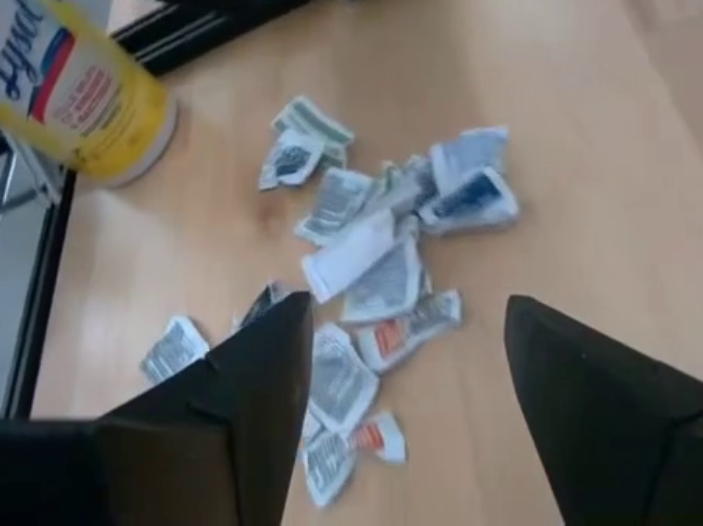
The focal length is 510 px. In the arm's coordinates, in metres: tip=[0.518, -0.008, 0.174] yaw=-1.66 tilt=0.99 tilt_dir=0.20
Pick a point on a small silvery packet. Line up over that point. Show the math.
Small silvery packet: at (180, 348)
Going straight down, the gripper lands at: (520, 457)
Error right in the picture ≈ -0.203 m
Error up in the picture ≈ 0.078 m
Picture right, in the arm's axes = (cos(yaw), sin(yaw)) = (cos(-1.66), sin(-1.66)) = (-0.089, -0.996)
Picture up, in the arm's axes = (-sin(yaw), cos(yaw)) = (0.996, -0.089)
Move = error right × picture right + error up × picture up = -0.203 × (-0.089, -0.996) + 0.078 × (0.996, -0.089) = (0.096, 0.195) m
New position = tip + move = (0.518, -0.008) + (0.096, 0.195) = (0.614, 0.187) m
Distance to move = √(0.096² + 0.195²) = 0.217 m
Already lined up (within 0.02 m)? 0.217 ≥ 0.02, so no
